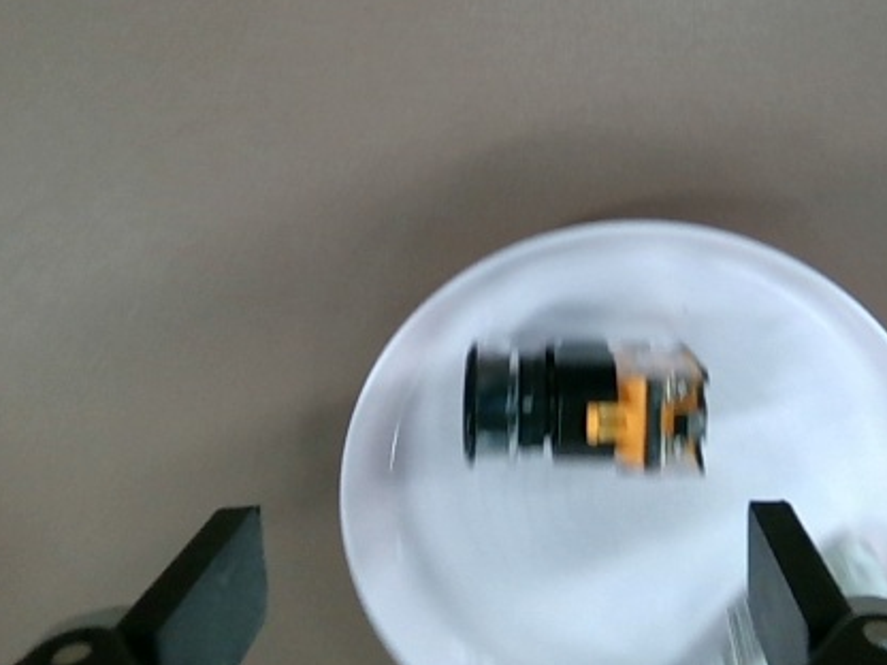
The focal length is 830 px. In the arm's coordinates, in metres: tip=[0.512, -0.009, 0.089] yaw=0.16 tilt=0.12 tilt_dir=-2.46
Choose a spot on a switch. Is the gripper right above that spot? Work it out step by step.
Switch: at (589, 403)
Spot straight below the gripper: (543, 390)
Gap right in the image ≈ 0.014 m
Gap up in the image ≈ -0.002 m
Image right, in the arm's axes = (cos(yaw), sin(yaw)) = (cos(0.16), sin(0.16)) = (0.987, 0.159)
Image up, in the arm's axes = (-sin(yaw), cos(yaw)) = (-0.159, 0.987)
Move = gap right · image right + gap up · image up = 0.014 · (0.987, 0.159) + (-0.002) · (-0.159, 0.987) = (0.014, 0.000) m
New position = tip + move = (0.512, -0.009) + (0.014, 0.000) = (0.526, -0.009) m
Length of the move = √(0.014² + 0.000²) = 0.014 m
Lined up (within 0.02 m)? 0.014 < 0.02, so yes
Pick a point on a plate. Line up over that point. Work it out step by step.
Plate: at (510, 557)
Spot straight below the gripper: (543, 390)
Gap right in the image ≈ -0.016 m
Gap up in the image ≈ -0.073 m
Image right, in the arm's axes = (cos(yaw), sin(yaw)) = (cos(0.16), sin(0.16)) = (0.987, 0.159)
Image up, in the arm's axes = (-sin(yaw), cos(yaw)) = (-0.159, 0.987)
Move = gap right · image right + gap up · image up = -0.016 · (0.987, 0.159) + (-0.073) · (-0.159, 0.987) = (-0.004, -0.075) m
New position = tip + move = (0.512, -0.009) + (-0.004, -0.075) = (0.508, -0.084) m
Length of the move = √((-0.004)² + (-0.075)²) = 0.075 m
Lined up already (within 0.02 m)? 0.075 ≥ 0.02, so no
